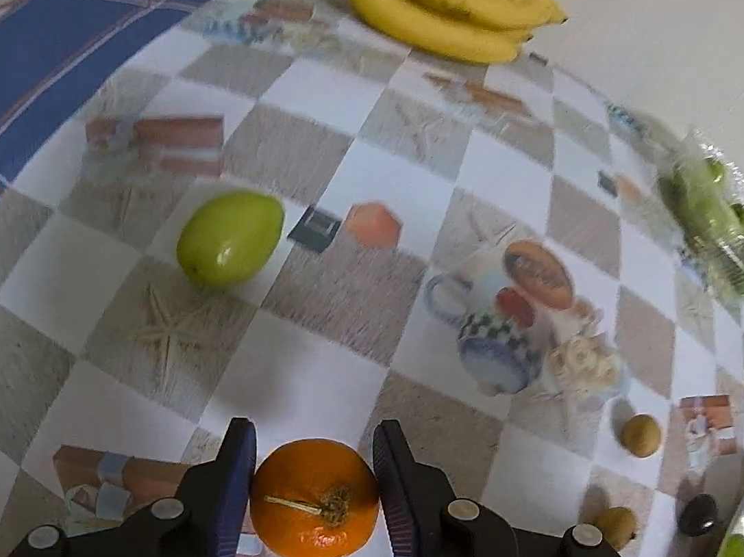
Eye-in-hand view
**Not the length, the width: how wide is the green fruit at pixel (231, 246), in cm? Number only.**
4.1

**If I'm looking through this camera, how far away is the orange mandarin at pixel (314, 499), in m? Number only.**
0.097

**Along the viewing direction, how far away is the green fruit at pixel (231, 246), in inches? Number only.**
6.7

